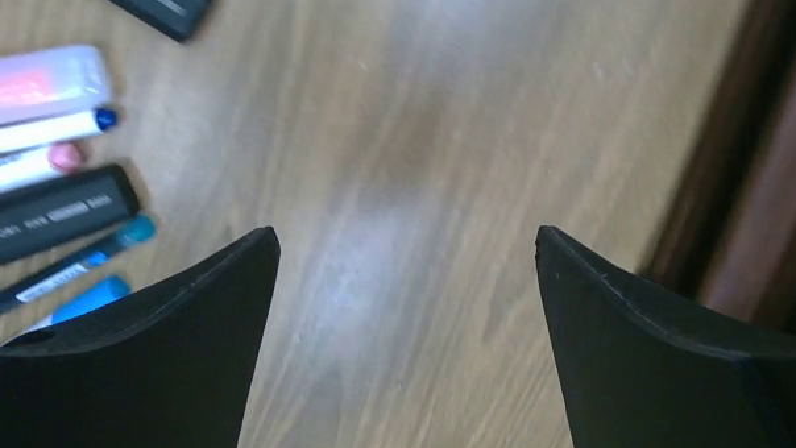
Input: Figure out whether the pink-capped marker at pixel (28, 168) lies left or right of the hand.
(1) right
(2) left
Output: (2)
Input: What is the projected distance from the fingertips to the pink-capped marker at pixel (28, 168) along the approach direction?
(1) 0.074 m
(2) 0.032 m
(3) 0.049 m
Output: (3)
